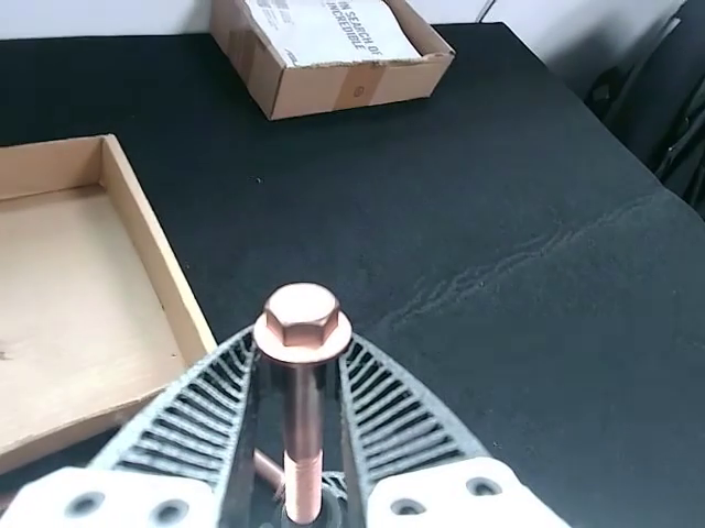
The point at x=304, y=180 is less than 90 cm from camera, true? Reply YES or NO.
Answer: YES
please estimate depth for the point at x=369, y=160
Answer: Approximately 51.2 cm
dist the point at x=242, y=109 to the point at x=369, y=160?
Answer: Approximately 14.1 cm
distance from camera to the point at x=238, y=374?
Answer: Approximately 10.7 cm
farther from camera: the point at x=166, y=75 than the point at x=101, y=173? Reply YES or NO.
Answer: YES
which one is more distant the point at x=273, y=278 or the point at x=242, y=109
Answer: The point at x=242, y=109
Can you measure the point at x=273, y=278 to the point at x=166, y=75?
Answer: Approximately 28.9 cm
